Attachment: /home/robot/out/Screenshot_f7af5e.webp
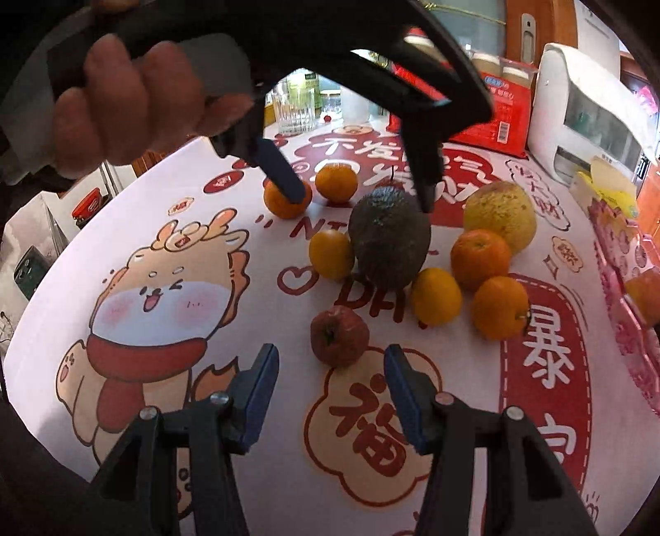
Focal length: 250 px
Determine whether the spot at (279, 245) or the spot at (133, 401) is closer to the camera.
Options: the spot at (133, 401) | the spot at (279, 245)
the spot at (133, 401)

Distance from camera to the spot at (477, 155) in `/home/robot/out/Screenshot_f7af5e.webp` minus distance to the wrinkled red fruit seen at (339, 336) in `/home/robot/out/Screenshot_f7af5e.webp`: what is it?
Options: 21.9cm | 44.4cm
21.9cm

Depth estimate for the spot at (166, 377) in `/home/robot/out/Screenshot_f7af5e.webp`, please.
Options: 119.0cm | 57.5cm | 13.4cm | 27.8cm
13.4cm

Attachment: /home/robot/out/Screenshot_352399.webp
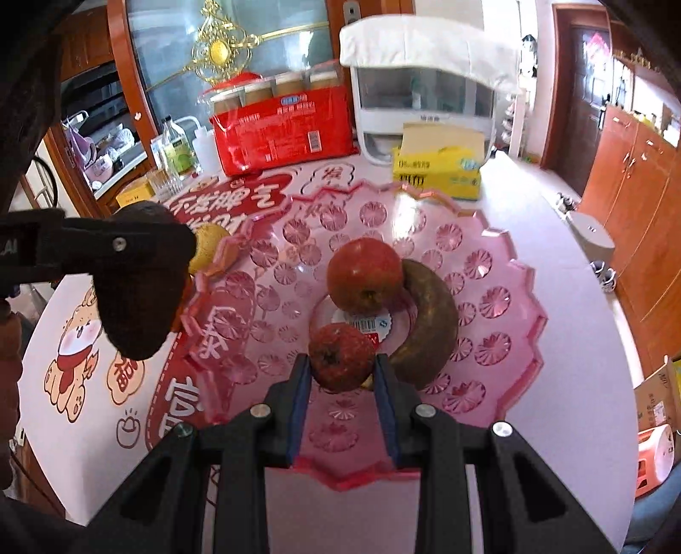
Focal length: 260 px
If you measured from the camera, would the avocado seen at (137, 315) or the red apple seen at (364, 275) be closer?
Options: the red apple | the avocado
the avocado

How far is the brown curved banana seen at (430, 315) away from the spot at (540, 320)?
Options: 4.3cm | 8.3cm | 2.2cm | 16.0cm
8.3cm

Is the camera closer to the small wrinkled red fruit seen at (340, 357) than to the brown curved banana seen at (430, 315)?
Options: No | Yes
Yes

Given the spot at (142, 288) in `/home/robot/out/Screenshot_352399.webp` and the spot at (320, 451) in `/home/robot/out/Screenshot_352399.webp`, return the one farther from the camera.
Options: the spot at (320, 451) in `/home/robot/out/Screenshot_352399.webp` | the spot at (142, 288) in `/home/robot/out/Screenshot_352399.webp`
the spot at (320, 451) in `/home/robot/out/Screenshot_352399.webp`

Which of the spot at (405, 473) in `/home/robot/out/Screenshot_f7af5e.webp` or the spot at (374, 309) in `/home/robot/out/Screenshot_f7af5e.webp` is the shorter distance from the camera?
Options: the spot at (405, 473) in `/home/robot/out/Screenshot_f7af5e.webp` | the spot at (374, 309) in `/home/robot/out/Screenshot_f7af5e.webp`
the spot at (405, 473) in `/home/robot/out/Screenshot_f7af5e.webp`

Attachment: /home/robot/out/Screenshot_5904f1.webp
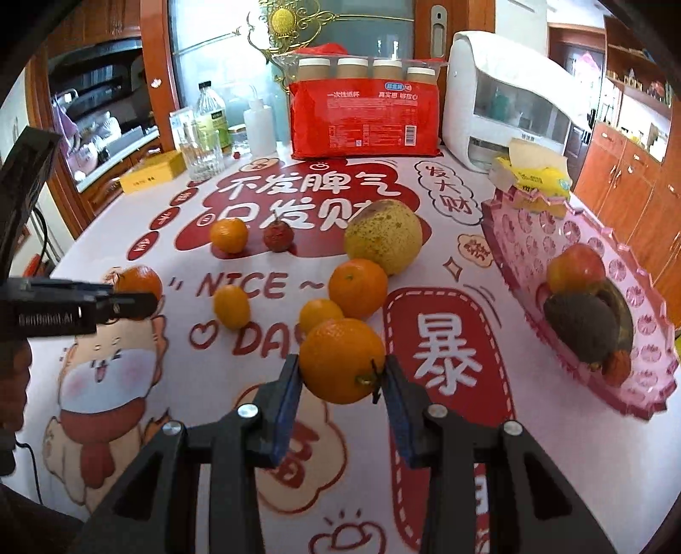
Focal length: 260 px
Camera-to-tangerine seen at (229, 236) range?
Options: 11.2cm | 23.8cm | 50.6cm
23.8cm

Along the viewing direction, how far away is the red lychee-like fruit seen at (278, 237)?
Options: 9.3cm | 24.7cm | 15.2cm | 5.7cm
24.7cm

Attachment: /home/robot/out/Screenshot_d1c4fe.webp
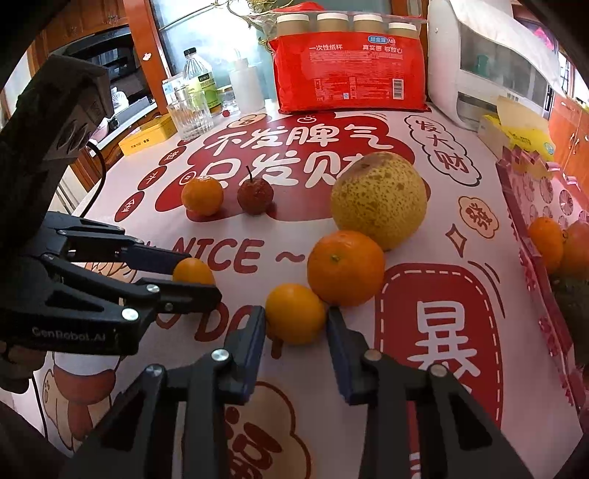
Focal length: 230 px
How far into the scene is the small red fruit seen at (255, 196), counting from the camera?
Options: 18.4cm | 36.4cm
18.4cm

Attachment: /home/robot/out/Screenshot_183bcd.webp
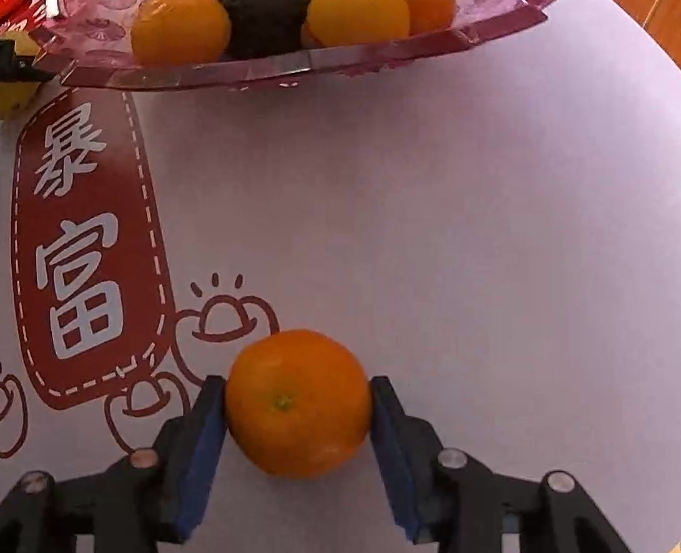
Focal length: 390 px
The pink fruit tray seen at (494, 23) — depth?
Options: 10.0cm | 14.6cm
10.0cm

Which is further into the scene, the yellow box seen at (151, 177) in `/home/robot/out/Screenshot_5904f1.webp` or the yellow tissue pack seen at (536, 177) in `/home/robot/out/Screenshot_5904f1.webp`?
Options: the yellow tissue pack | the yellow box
the yellow box

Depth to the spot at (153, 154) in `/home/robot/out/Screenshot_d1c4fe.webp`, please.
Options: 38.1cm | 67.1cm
38.1cm

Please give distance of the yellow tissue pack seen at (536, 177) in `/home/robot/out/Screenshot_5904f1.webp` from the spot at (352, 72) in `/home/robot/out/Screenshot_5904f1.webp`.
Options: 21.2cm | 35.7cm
35.7cm

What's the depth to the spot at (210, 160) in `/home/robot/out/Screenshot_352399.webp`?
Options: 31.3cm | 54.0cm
54.0cm

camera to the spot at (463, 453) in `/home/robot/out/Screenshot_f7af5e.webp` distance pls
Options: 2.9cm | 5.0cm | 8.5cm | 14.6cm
5.0cm

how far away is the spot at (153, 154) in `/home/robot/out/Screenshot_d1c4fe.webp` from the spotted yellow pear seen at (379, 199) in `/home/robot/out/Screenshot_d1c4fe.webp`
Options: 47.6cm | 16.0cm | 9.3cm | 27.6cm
47.6cm

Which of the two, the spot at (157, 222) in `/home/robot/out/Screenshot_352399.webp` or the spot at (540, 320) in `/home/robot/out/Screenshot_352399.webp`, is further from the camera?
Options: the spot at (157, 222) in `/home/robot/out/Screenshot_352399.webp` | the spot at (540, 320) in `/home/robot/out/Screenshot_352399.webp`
the spot at (540, 320) in `/home/robot/out/Screenshot_352399.webp`

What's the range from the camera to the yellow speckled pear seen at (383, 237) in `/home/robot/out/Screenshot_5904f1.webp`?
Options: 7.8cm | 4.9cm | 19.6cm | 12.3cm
19.6cm

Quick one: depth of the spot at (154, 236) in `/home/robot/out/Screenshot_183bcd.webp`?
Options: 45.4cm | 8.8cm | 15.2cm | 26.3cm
15.2cm

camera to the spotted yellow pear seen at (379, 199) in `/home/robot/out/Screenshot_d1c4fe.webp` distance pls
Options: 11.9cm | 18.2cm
11.9cm

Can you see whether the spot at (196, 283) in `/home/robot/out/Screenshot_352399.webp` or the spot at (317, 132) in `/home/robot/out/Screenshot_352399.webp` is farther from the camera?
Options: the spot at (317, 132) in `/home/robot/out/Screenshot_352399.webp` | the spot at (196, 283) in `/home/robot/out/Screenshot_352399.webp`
the spot at (317, 132) in `/home/robot/out/Screenshot_352399.webp`

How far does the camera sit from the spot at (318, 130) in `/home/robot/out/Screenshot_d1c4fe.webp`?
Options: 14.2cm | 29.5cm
29.5cm

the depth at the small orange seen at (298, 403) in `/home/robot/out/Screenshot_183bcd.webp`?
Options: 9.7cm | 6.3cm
9.7cm

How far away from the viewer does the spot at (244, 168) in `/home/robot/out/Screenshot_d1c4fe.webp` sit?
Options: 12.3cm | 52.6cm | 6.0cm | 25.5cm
25.5cm

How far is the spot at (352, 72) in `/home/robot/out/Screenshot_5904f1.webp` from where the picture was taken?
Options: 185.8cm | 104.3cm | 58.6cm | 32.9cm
32.9cm

